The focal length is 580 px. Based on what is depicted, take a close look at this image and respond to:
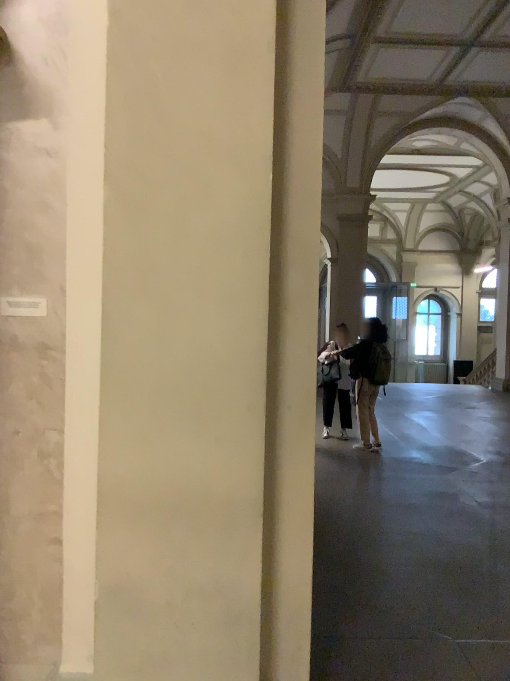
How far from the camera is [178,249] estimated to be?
1.87 meters

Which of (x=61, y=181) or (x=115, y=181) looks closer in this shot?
(x=115, y=181)

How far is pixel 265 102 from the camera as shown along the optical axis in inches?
73.3

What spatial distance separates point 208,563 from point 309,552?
41 cm

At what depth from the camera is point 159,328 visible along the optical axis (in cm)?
188

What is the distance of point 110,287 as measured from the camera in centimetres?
185

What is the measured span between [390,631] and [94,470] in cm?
184

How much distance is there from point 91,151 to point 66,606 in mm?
1653

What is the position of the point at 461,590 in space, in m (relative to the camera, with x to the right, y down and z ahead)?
(1.22, 1.48, 3.43)

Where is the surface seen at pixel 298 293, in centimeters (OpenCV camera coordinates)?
(15, -17, 206)

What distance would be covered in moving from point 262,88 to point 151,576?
5.33ft

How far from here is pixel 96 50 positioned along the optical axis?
6.61 ft

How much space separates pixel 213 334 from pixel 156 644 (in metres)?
1.04

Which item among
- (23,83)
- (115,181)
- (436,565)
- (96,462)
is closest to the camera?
(115,181)

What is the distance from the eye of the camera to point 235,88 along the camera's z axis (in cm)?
186

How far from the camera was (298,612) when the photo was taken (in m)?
2.11

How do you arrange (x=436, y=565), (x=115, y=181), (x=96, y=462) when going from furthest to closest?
(x=436, y=565)
(x=96, y=462)
(x=115, y=181)

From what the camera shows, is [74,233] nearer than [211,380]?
No

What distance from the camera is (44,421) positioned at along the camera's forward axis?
225 cm

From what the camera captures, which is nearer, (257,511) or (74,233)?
(257,511)

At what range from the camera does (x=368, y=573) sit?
11.8 feet

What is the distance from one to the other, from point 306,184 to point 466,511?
12.5ft

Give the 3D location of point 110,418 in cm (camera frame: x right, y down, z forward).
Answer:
(-46, 25, 185)
